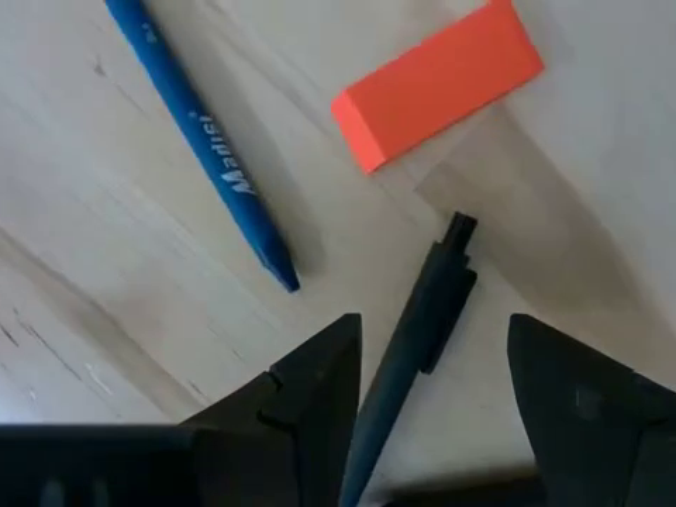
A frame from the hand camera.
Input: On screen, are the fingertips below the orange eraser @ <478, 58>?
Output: Yes.
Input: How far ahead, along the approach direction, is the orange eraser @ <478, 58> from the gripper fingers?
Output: 0.023 meters more.
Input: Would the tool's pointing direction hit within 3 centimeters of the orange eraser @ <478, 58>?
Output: No
